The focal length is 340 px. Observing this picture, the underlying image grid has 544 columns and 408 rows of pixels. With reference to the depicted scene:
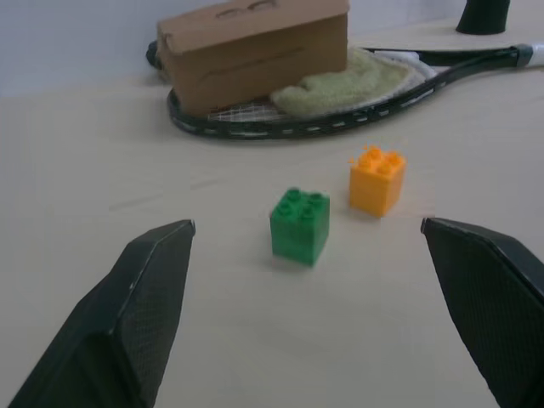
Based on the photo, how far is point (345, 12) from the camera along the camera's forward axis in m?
0.365

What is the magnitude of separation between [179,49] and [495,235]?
0.359 metres

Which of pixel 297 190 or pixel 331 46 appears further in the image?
pixel 331 46

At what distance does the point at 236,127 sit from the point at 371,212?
17.8 cm

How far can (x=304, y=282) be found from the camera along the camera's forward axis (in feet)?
0.654

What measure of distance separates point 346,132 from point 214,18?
202 millimetres

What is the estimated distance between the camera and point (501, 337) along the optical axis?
0.219 feet

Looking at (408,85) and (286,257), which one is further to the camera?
(408,85)

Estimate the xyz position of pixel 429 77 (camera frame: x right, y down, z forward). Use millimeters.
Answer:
(202, -163, 425)

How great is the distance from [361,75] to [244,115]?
15.2 centimetres

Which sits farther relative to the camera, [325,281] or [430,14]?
[430,14]

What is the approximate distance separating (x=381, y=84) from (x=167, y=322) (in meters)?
0.376

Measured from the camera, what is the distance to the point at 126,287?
61 millimetres

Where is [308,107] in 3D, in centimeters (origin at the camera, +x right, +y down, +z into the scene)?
(4.0, -10.5, 36.0)

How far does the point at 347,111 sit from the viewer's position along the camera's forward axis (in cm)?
34.6

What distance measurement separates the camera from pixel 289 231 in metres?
0.206

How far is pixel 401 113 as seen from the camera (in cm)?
38.8

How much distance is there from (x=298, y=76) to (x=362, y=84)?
0.078 metres

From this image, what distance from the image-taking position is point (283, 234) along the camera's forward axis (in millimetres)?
209

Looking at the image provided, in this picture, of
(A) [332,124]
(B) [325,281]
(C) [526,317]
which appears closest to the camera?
(C) [526,317]

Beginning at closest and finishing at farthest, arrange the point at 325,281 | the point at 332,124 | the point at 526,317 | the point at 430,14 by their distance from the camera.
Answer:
the point at 526,317, the point at 325,281, the point at 332,124, the point at 430,14

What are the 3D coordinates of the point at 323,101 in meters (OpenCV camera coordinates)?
(0.054, -0.108, 0.349)

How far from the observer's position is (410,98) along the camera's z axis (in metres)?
0.374
